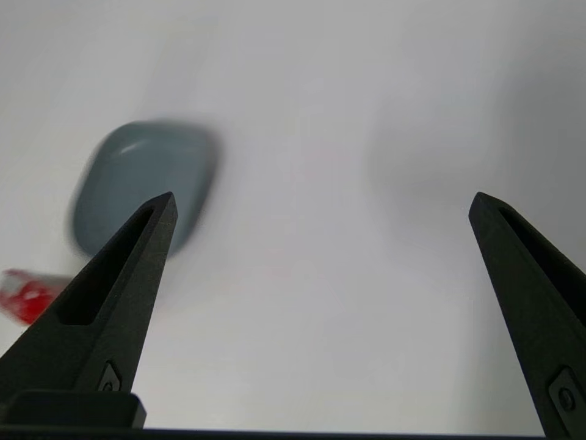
Q: How far is the plate at pixel <144, 178> from me, looking through this camera, in millimeters?
A: roughly 389mm
Q: Between the point at <163, 110> and the point at <359, 316>, which is nearer the lens?
A: the point at <359, 316>
Q: What's the depth to the point at <558, 72>, in millimeters?
A: roughly 287mm
Q: Looking at this photo, what's the depth of the point at <175, 187>, in millimeters?
A: roughly 376mm
Q: Please report the distance between the lens and the point at <457, 399>. Answer in millimeters.
A: roughly 245mm
